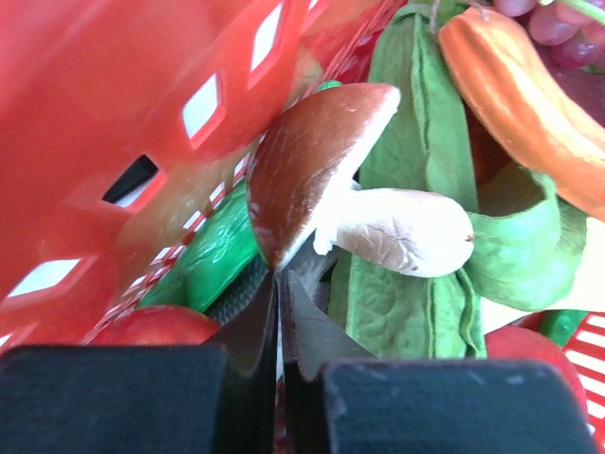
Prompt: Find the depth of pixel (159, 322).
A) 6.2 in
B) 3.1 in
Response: A) 6.2 in

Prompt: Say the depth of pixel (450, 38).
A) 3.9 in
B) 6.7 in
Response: B) 6.7 in

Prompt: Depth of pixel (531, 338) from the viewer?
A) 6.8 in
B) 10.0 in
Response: B) 10.0 in

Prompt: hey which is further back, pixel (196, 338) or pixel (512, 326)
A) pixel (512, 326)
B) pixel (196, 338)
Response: A) pixel (512, 326)

